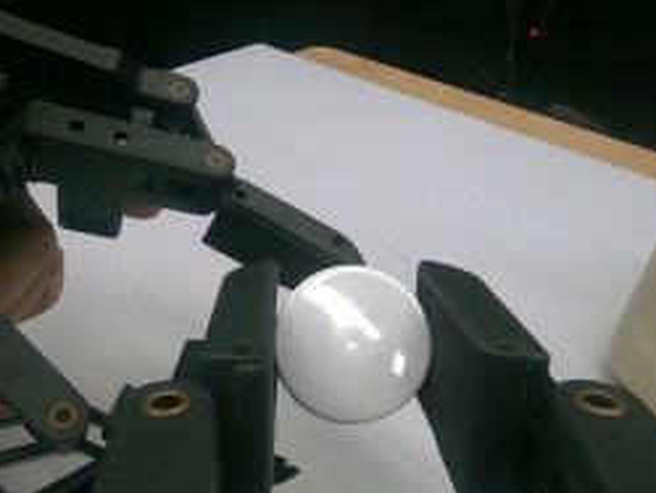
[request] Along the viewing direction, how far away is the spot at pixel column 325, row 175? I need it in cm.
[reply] 42.5 centimeters.
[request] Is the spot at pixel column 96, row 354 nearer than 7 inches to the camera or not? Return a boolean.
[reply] False
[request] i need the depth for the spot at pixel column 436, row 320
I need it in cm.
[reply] 8.9 centimeters.
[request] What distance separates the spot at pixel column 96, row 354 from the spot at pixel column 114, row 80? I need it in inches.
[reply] 6.7 inches.
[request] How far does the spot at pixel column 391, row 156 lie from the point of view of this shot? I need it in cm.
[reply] 45.5 centimeters.
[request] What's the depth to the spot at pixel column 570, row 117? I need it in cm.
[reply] 205.0 centimeters.
